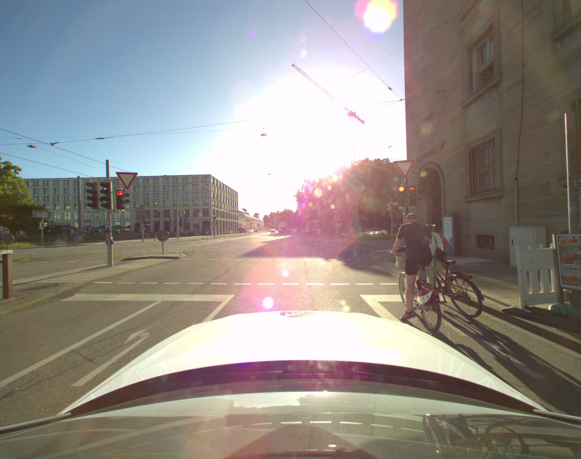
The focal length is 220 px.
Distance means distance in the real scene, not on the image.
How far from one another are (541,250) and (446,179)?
325 inches

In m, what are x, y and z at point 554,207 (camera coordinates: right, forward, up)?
(7.49, 6.27, 0.60)

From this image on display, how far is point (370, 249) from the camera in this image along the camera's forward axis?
53.2 feet

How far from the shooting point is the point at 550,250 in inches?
144

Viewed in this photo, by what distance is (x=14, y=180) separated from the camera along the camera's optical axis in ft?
120

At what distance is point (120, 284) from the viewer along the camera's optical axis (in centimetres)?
635

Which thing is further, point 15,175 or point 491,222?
point 15,175

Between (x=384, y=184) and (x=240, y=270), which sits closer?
(x=240, y=270)

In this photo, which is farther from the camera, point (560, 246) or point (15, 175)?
point (15, 175)

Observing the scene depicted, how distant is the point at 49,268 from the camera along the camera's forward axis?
31.5ft

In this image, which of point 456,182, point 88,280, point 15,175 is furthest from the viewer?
point 15,175

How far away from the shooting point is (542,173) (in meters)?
6.56

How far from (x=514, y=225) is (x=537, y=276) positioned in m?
5.16

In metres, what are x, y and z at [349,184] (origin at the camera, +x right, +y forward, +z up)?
(10.65, 42.02, 8.40)

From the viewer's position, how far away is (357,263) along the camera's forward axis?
396 inches

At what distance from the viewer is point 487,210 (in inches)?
333

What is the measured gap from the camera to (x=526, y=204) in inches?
278

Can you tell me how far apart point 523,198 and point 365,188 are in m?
36.4

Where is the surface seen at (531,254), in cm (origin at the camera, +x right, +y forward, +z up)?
(401, 369, -44)

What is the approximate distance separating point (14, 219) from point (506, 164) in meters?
64.0

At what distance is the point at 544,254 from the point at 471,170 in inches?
275

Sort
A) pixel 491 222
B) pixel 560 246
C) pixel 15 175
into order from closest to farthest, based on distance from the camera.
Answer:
1. pixel 560 246
2. pixel 491 222
3. pixel 15 175

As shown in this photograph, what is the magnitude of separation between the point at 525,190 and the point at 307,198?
44.5 metres
